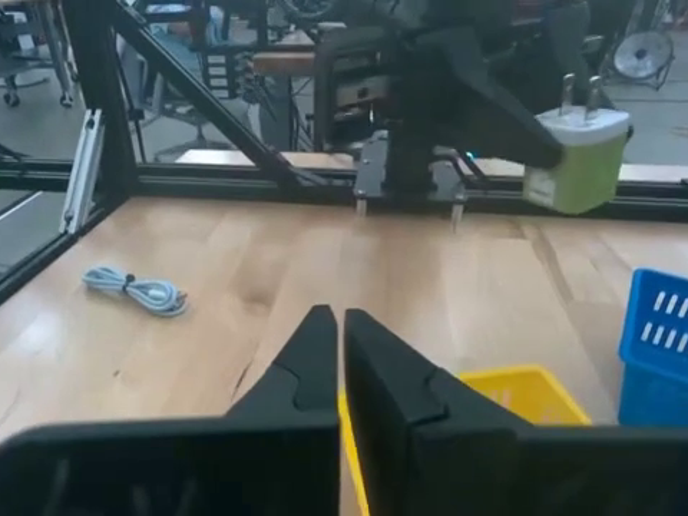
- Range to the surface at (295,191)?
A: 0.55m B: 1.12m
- A: 0.55m
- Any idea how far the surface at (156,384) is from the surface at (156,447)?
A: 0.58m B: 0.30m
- B: 0.30m
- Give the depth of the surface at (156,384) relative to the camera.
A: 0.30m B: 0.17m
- A: 0.30m
